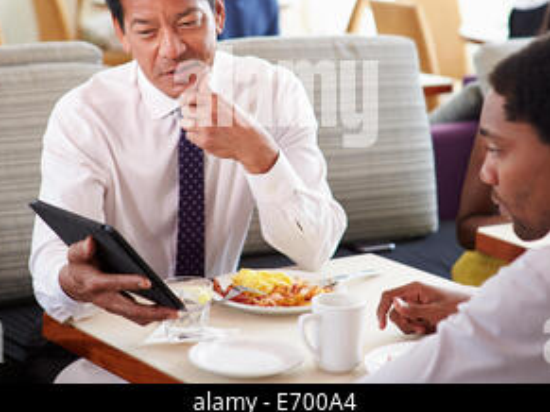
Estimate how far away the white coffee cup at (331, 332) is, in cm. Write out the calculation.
Opposite edges: (333, 291), (333, 374)
Actual size ≈ 11.1 cm
Size in the image = 374 - 291 = 83 px
Focal length ≈ 1100 px
Distance from the camera = focal length × actual size / size in the image = 1100 × 11.1 / 83 = 147.1 cm
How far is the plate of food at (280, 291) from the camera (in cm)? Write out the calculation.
Opposite edges: (211, 288), (334, 288)
Actual size ≈ 19.4 cm
Size in the image = 334 - 211 = 123 px
Distance from the camera = focal length × actual size / size in the image = 1100 × 19.4 / 123 = 173.5 cm
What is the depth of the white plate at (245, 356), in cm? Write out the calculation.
Opposite edges: (187, 358), (304, 358)
Actual size ≈ 16.0 cm
Size in the image = 304 - 187 = 117 px
Distance from the camera = focal length × actual size / size in the image = 1100 × 16.0 / 117 = 150.4 cm
